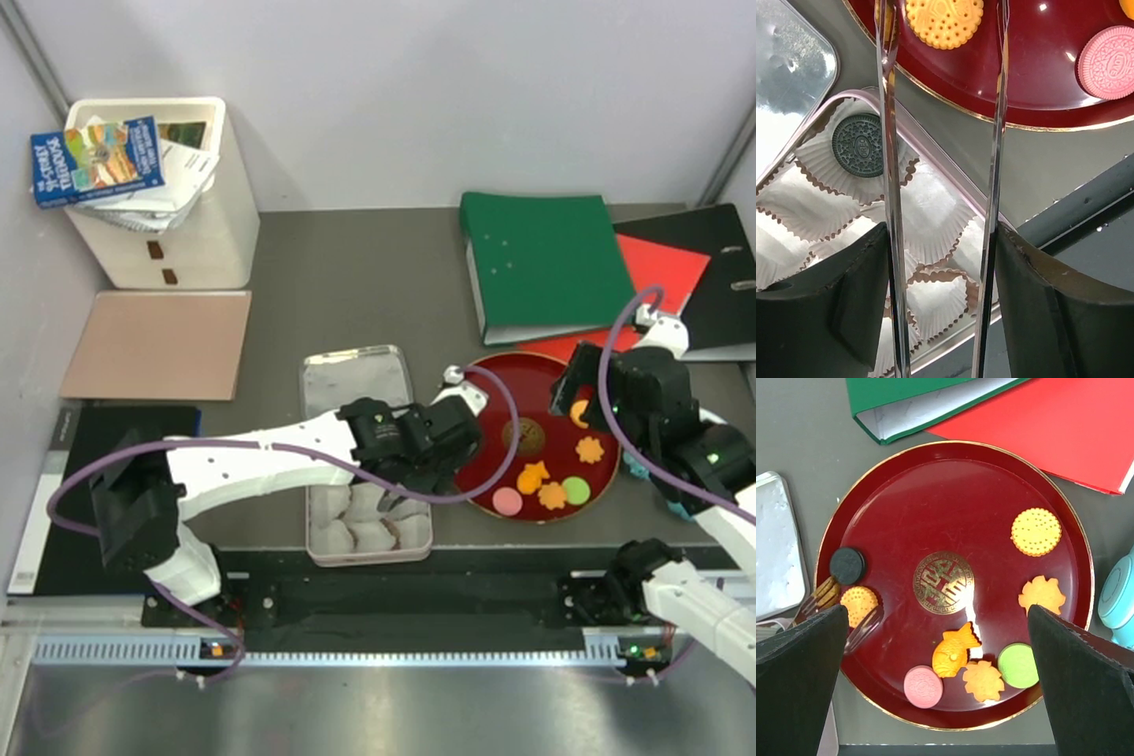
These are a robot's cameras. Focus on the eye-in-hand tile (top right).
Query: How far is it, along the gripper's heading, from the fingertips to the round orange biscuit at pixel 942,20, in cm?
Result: 12.0
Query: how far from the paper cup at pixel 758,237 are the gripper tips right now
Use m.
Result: 0.183
